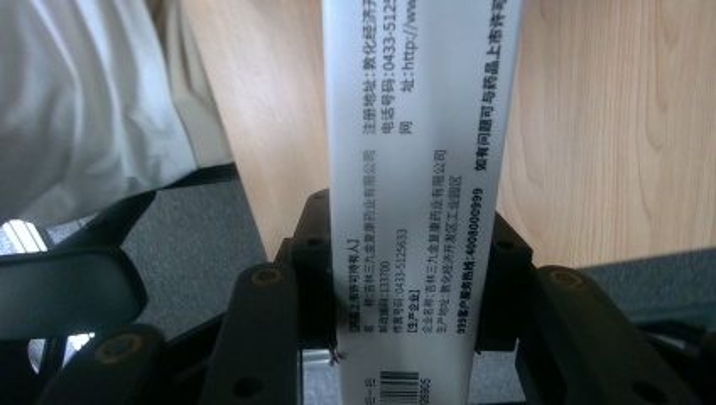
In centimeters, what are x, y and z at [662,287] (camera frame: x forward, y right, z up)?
(111.0, 93.1, -26.1)

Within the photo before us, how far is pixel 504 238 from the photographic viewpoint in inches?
3.14

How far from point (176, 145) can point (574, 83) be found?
35.7 centimetres

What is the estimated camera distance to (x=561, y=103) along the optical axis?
28.9cm

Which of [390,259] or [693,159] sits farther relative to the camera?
[693,159]

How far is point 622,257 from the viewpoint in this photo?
348 mm

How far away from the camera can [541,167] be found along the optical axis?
0.311m

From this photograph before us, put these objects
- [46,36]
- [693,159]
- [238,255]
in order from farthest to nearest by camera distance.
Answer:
[238,255] > [693,159] > [46,36]

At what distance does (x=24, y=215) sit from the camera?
34.9cm

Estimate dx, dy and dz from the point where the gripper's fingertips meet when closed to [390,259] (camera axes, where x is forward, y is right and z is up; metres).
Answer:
(-0.041, -0.002, -0.004)

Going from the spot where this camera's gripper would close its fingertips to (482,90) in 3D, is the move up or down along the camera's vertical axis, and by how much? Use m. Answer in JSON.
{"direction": "up", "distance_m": 0.024}

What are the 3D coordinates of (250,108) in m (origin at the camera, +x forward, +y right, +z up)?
(0.291, -0.084, 0.074)

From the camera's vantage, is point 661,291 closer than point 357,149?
No

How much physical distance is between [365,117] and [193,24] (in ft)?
0.865

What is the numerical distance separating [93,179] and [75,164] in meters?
0.027

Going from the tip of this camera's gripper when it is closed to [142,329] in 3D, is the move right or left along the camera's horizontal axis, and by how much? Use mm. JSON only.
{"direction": "left", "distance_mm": 45}

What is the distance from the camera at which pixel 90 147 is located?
32.9 centimetres

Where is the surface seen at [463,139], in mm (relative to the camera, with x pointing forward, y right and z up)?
(61, 18, 11)

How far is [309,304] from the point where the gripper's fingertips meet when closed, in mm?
41

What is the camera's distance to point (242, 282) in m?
0.070

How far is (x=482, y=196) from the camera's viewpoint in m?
0.065

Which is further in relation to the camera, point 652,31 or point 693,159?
point 693,159

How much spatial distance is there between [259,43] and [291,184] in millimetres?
114

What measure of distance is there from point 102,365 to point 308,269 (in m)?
0.038

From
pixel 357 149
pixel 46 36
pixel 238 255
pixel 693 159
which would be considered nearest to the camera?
pixel 357 149

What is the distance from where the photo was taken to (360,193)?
0.066 metres

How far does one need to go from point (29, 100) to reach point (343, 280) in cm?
32.8
